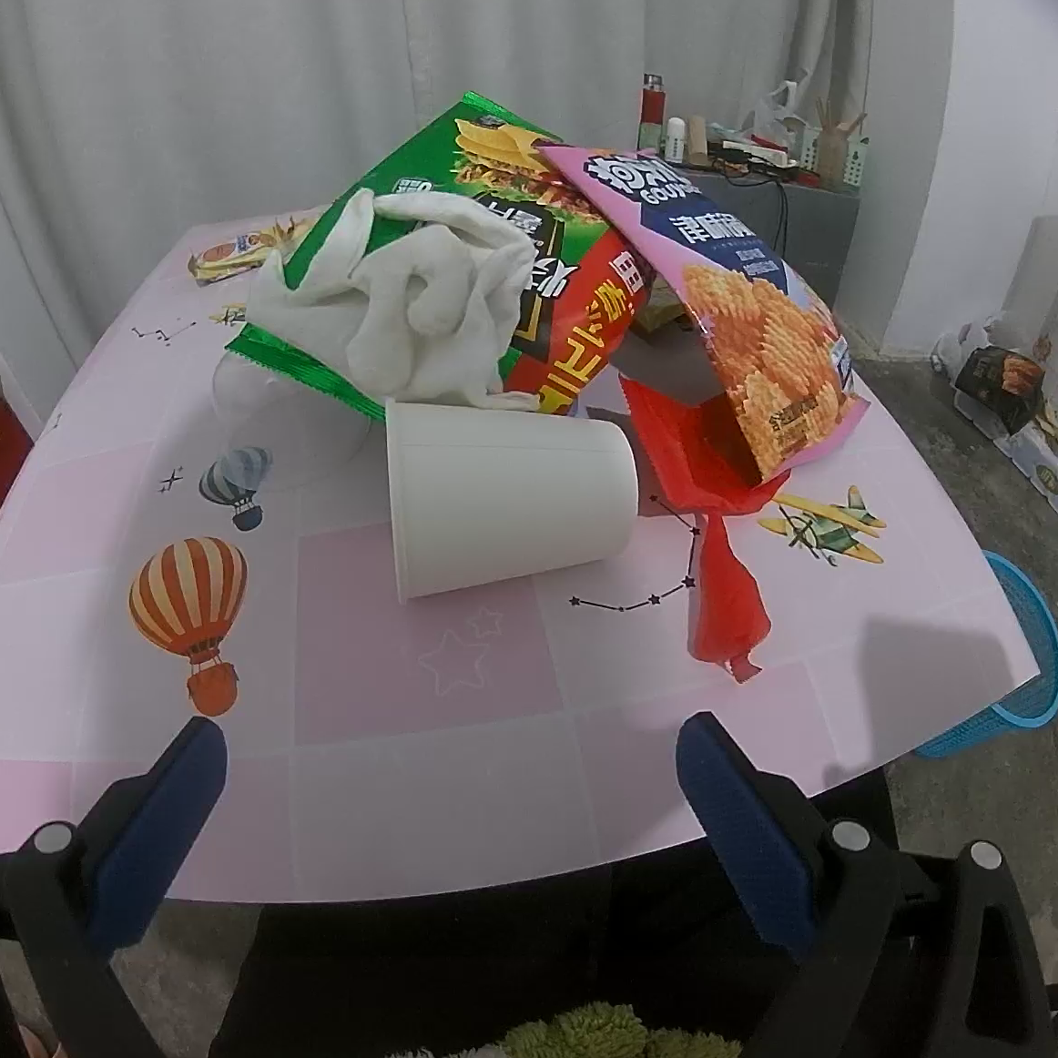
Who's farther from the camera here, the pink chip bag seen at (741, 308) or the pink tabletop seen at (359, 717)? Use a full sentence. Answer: Of the pink chip bag seen at (741, 308) and the pink tabletop seen at (359, 717), the camera is farther from the pink chip bag.
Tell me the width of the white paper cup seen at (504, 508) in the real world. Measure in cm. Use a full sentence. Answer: The white paper cup seen at (504, 508) is approximately 6.3 centimetres in width.
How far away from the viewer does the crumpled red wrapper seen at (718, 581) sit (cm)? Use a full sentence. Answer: In camera coordinates, the crumpled red wrapper seen at (718, 581) has a depth of 21.7 centimetres.
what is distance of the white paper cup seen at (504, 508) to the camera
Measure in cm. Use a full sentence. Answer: The white paper cup seen at (504, 508) has a depth from the camera of 19.2 centimetres.
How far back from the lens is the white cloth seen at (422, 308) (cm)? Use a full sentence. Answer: From the lens, the white cloth seen at (422, 308) is about 19.9 centimetres away.
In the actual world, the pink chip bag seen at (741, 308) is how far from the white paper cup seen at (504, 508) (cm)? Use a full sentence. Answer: The direct distance between the pink chip bag seen at (741, 308) and the white paper cup seen at (504, 508) works out to 16.9 centimetres.
